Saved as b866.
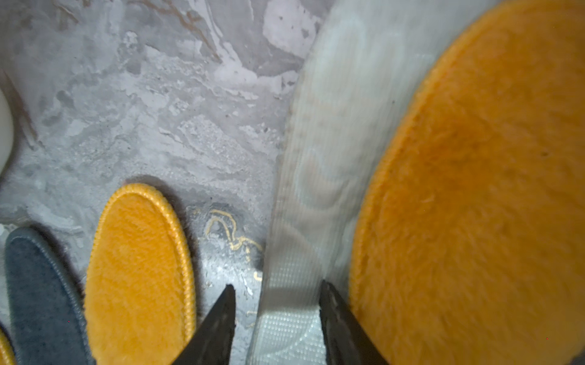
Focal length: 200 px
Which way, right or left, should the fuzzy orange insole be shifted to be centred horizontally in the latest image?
right
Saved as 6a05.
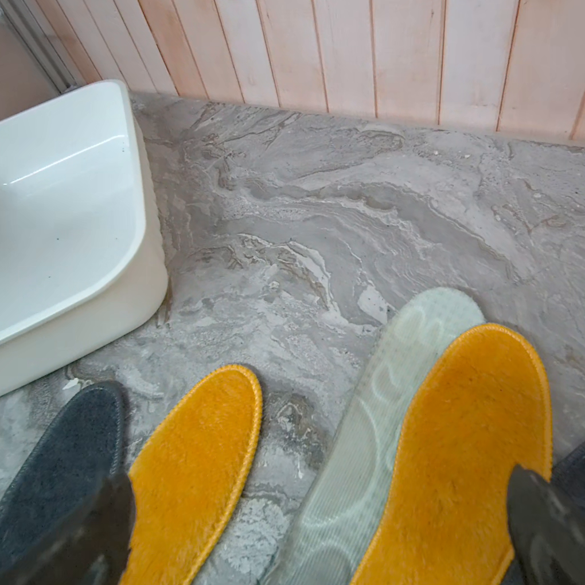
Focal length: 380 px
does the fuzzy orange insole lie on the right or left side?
left
